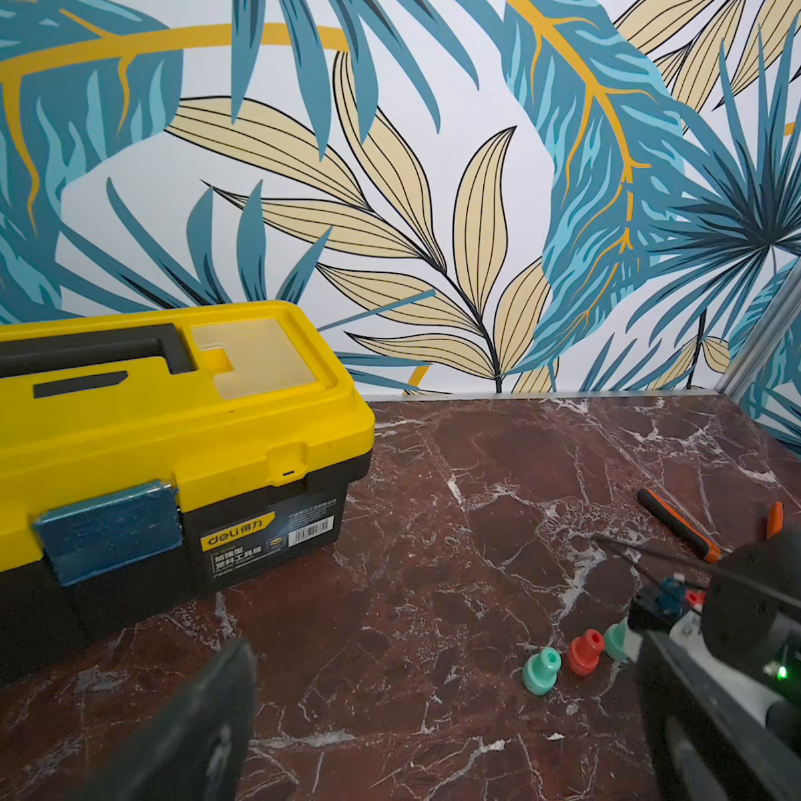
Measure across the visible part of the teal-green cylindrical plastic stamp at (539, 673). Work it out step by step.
Actual size: about 3.8 cm
Edge pixels: (531, 691), (552, 648)
Size in pixels = sqrt((552 - 531)^2 + (691 - 648)^2) = 48 px
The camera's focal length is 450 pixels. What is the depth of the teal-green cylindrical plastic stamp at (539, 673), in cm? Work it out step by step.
Depth = focal length * actual size / size in pixels = 450 * 3.8 / 48 = 35.6 cm
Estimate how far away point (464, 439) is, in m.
0.611
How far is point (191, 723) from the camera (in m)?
0.071
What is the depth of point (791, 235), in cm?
76.3
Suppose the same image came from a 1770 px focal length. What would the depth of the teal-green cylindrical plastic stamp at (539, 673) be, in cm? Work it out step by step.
Depth = focal length * actual size / size in pixels = 1770 * 3.8 / 48 = 140.1 cm
